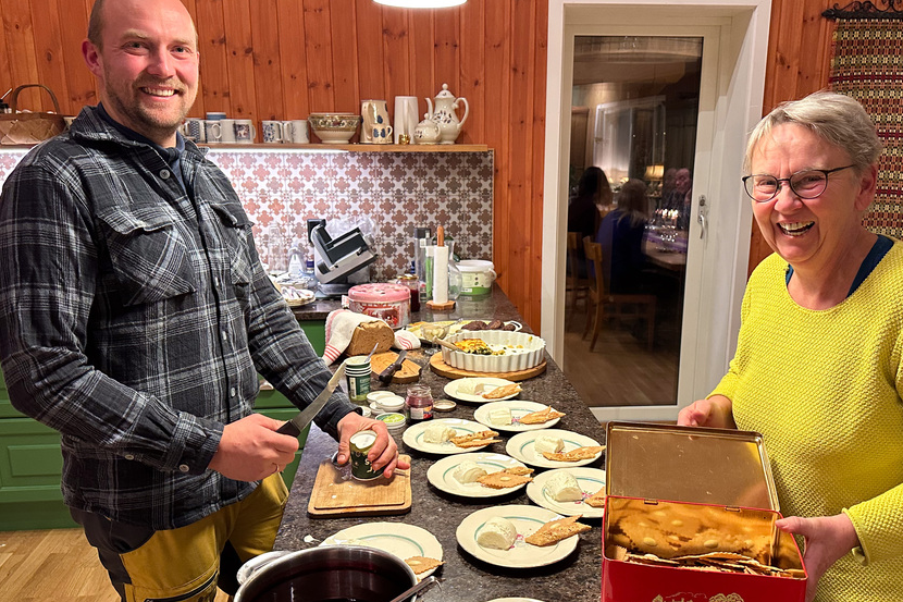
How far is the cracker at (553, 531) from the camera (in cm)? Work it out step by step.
Edge pixels: (525, 541), (578, 518)
Real size ~ 10.2 cm
Apparent size = sqrt((578 - 525)**2 + (541 - 518)**2) = 58 px
Focal length ~ 720 px
Depth = focal length * real size / apparent size = 720 * 10.2 / 58 = 126.6 cm
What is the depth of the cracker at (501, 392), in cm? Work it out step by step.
Edge pixels: (484, 398), (520, 387)
Real size ~ 10.8 cm
Apparent size = sqrt((520 - 484)**2 + (398 - 387)**2) = 38 px
Depth = focal length * real size / apparent size = 720 * 10.8 / 38 = 204.6 cm
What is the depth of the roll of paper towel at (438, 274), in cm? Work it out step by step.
Edge pixels: (437, 245), (438, 304)
Real size ~ 25.7 cm
Apparent size = sqrt((438 - 437)**2 + (304 - 245)**2) = 59 px
Depth = focal length * real size / apparent size = 720 * 25.7 / 59 = 313.6 cm
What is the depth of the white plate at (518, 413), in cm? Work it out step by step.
Edge pixels: (473, 413), (565, 413)
Real size ~ 23.7 cm
Apparent size = 565 - 473 = 92 px
Depth = focal length * real size / apparent size = 720 * 23.7 / 92 = 185.5 cm
